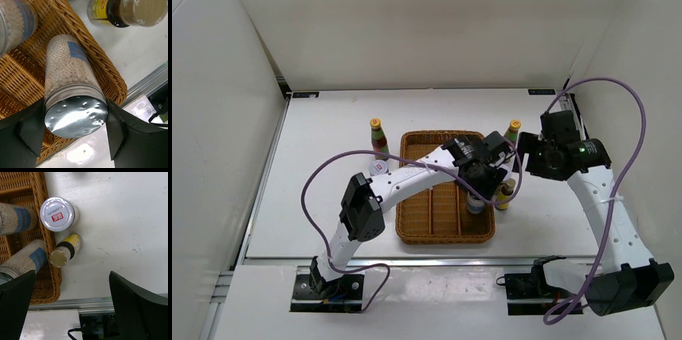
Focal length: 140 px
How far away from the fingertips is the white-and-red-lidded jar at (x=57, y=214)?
The Euclidean distance from the gripper fingertips to the white-and-red-lidded jar at (x=57, y=214) is 13.8 centimeters.
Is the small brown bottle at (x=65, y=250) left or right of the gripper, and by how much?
Centering the tool tip on the small brown bottle at (x=65, y=250) calls for a sideways translation of 1.4 centimeters to the left.
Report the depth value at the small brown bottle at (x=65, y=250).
The z-distance from the camera to the small brown bottle at (x=65, y=250) is 21.7 centimeters.
